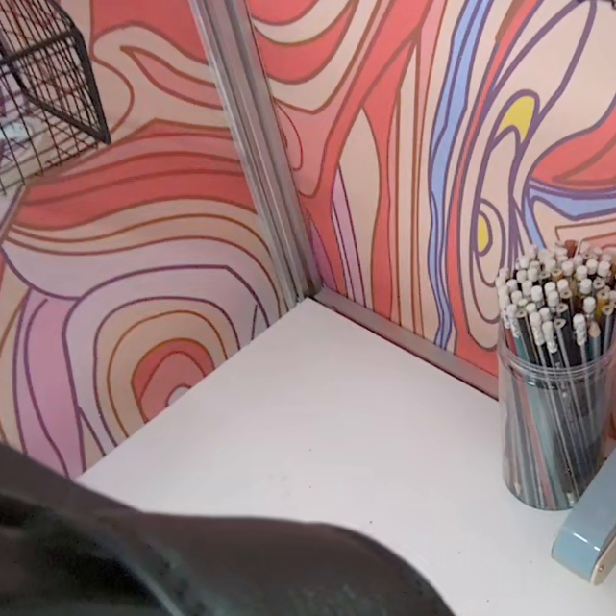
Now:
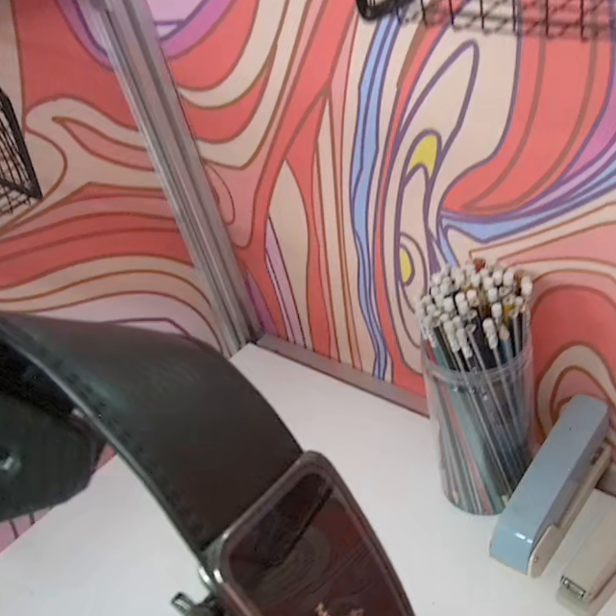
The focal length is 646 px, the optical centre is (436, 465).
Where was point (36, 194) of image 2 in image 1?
[105, 138]
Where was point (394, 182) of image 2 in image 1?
[480, 143]
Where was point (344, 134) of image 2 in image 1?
[430, 85]
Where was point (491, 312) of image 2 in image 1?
[583, 306]
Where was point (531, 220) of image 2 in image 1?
out of view
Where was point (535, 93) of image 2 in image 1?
out of view
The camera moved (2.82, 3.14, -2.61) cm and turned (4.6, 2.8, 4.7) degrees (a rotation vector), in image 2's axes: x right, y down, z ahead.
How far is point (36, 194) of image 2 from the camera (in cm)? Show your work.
In image 1: (105, 138)
Lens distortion: small, but non-square pixels can throw off triangulation
Depth by eye ≈ 45.2 cm
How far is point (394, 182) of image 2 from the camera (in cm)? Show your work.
In image 1: (480, 143)
Lens distortion: small, but non-square pixels can throw off triangulation
Depth by eye ≈ 55.3 cm
